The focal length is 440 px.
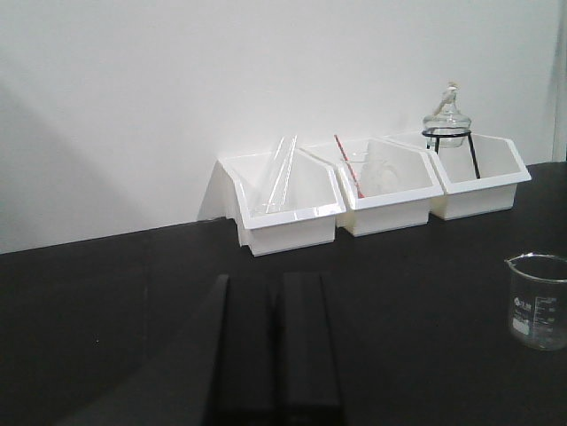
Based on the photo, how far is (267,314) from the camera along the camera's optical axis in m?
0.098

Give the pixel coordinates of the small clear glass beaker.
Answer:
[538, 301]

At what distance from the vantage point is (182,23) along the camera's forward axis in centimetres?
73.2

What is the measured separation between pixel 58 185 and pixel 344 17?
583mm

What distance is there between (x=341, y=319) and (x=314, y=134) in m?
0.765

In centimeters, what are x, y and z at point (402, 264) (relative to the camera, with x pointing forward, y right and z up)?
(58.3, 17.2, -9.4)

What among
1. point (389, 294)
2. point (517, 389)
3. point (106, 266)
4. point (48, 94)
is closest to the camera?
point (517, 389)

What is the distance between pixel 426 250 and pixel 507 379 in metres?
0.257

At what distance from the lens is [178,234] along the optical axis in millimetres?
764

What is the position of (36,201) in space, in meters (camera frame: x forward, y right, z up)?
(0.743, -0.400, -0.013)

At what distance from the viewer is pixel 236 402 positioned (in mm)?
74

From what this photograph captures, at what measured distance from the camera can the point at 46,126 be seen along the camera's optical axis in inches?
28.31

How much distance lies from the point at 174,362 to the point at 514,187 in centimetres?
76.5

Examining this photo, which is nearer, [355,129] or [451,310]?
[451,310]

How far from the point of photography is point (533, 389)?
0.354 meters

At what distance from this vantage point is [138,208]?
2.597 ft

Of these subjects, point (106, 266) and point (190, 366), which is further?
point (106, 266)

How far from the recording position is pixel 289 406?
0.234ft
